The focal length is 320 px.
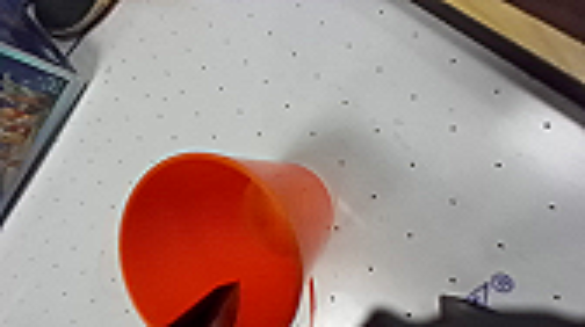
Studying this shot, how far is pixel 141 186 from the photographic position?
0.122 meters

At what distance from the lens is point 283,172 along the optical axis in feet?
0.460

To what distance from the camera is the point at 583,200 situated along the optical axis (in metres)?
0.128

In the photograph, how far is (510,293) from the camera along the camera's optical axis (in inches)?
5.18

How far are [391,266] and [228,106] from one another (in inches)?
5.68

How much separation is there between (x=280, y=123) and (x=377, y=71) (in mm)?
65

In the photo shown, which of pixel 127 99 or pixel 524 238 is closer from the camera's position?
pixel 524 238

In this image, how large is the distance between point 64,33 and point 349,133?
0.317 meters

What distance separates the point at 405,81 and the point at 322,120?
0.164 feet

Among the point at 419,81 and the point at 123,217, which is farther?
the point at 419,81

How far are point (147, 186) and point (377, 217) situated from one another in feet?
0.356

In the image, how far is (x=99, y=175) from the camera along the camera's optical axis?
0.261 m

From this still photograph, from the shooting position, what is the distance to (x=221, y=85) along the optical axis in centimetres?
22.4

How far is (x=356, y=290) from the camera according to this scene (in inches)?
6.21

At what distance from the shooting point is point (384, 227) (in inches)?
6.24

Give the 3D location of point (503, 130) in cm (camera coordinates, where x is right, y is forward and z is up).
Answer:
(9.7, 14.5, 1.5)

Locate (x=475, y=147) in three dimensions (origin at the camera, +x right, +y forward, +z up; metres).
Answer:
(0.087, 0.149, 0.007)

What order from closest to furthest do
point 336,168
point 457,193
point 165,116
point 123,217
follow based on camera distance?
point 123,217 < point 457,193 < point 336,168 < point 165,116

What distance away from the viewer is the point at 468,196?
0.478 feet

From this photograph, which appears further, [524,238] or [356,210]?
[356,210]

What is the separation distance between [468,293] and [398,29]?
0.458ft

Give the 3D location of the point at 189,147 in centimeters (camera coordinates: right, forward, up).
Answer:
(-7.3, 22.4, 1.1)

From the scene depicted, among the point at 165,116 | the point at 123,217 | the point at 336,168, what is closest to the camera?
the point at 123,217
